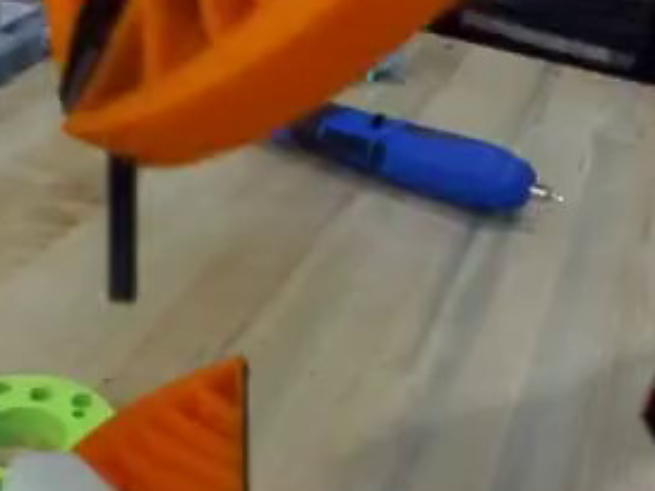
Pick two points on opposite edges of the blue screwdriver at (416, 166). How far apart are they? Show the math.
Actual size ≈ 4.5 cm
Endpoints: (410, 189), (427, 127)
Size in pixels = sqrt((427 - 410)^2 + (189 - 127)^2) = 64 px
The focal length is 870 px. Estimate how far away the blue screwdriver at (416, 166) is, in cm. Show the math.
Distance from the camera = focal length * actual size / size in pixels = 870 * 4.5 / 64 = 61.2 cm
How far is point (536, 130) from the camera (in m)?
0.749
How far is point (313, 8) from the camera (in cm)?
10.0
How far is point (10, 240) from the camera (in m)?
0.527
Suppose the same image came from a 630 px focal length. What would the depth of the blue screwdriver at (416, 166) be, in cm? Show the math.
Distance from the camera = focal length * actual size / size in pixels = 630 * 4.5 / 64 = 44.3 cm
